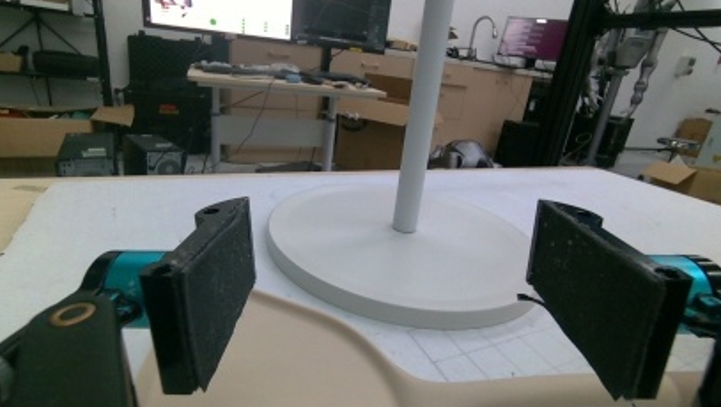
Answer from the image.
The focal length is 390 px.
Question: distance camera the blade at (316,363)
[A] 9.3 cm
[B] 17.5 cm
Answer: B

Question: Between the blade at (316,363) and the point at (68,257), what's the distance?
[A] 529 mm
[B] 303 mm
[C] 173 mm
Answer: C

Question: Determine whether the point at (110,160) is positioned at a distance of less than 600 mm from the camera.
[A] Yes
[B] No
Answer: B

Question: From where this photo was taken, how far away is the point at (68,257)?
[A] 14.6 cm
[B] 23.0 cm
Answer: B

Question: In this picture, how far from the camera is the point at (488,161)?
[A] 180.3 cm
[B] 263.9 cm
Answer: B

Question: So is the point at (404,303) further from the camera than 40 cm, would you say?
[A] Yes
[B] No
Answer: B

